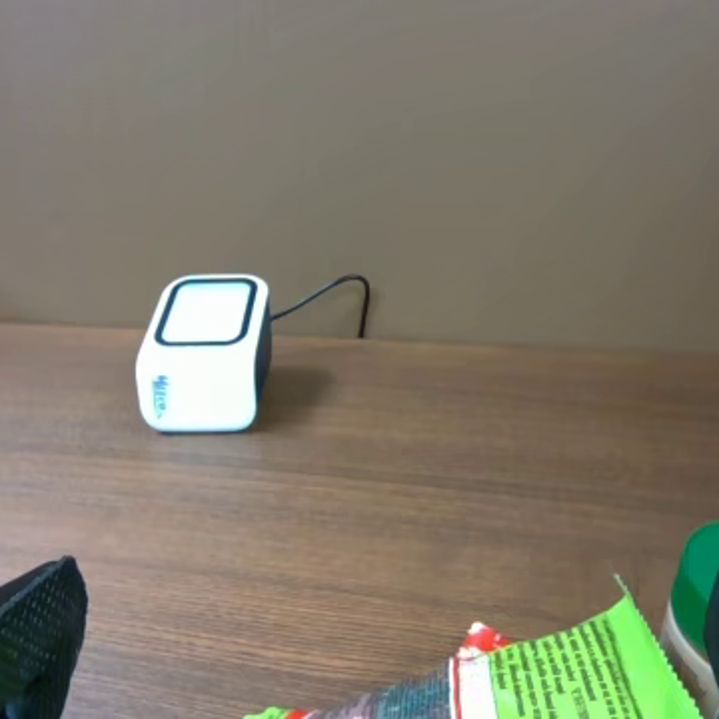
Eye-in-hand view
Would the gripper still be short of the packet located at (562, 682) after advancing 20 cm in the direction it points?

no

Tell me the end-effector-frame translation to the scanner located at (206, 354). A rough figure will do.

left by 14 cm, then down by 13 cm, then forward by 37 cm

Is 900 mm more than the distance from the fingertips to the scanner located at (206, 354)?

yes

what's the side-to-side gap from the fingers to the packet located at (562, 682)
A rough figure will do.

right by 6 cm

